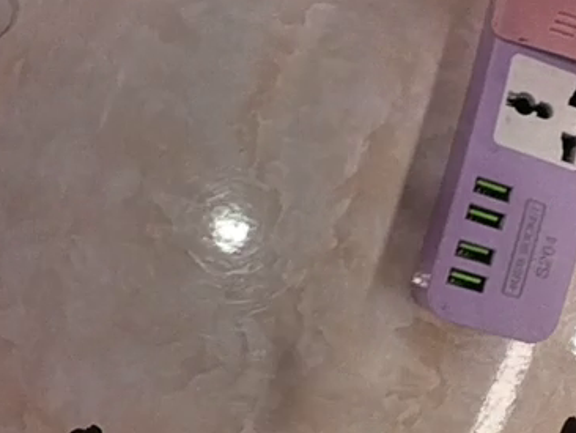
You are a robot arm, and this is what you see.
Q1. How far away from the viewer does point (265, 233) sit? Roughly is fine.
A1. ~212 millimetres

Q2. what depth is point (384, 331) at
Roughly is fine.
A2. ~206 millimetres

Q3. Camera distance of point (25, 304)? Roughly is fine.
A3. ~220 millimetres

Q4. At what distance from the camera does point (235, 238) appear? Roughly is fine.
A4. ~213 millimetres

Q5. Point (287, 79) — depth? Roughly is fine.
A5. ~213 millimetres

